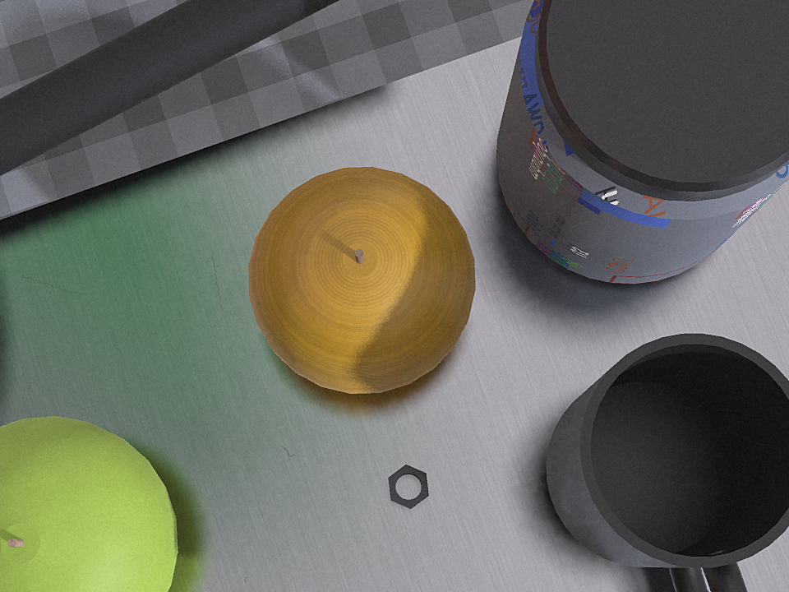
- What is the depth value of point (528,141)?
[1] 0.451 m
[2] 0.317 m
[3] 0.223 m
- 1
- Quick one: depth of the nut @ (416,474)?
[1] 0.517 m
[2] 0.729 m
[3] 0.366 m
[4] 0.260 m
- 1
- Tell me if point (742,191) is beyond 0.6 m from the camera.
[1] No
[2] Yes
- 1
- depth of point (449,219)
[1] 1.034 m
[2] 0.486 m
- 2
